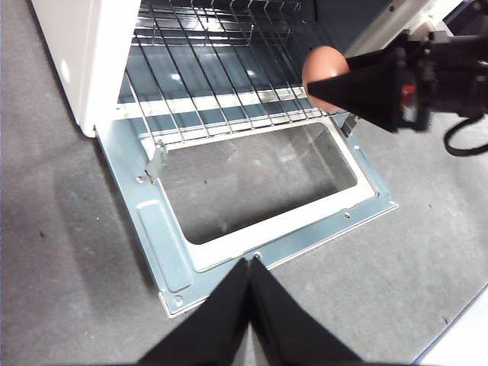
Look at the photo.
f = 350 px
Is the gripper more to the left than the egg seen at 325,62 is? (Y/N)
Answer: Y
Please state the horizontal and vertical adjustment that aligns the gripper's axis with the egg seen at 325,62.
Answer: right 7.1 cm / up 6.3 cm
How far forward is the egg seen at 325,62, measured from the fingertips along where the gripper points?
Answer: 24.1 cm
